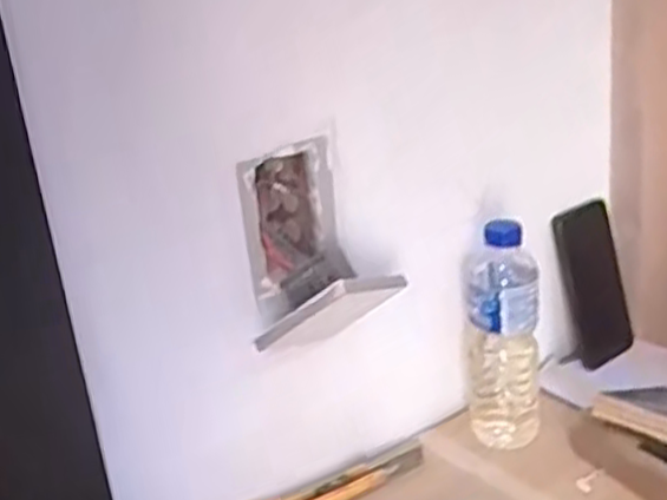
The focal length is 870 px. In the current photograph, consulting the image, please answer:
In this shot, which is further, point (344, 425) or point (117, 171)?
point (344, 425)

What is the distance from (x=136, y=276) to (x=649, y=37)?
0.60 m

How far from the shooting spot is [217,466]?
2.535 ft

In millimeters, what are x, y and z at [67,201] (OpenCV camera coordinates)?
(-114, -21, 371)

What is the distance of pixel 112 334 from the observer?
0.56 m

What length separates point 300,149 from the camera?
760 mm

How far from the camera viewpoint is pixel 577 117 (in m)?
0.96

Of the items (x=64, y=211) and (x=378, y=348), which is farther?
(x=378, y=348)

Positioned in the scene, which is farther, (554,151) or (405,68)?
(554,151)

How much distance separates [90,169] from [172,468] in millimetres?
454

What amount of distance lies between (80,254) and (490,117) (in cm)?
56.1

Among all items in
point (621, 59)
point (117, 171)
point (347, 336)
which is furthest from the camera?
point (621, 59)

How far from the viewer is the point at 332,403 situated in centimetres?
83.1

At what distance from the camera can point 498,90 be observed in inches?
34.80

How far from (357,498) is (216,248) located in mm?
303

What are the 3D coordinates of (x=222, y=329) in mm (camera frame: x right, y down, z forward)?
(-84, 61, 662)

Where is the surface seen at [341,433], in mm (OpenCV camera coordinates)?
(8, 180, 856)

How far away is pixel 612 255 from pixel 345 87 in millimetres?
431

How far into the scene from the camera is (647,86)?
89.9cm

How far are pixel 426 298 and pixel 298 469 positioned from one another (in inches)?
8.32

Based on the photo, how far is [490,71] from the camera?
0.86 meters

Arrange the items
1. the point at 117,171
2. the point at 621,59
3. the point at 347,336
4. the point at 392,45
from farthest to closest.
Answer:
the point at 621,59
the point at 347,336
the point at 392,45
the point at 117,171

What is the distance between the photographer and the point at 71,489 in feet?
2.23
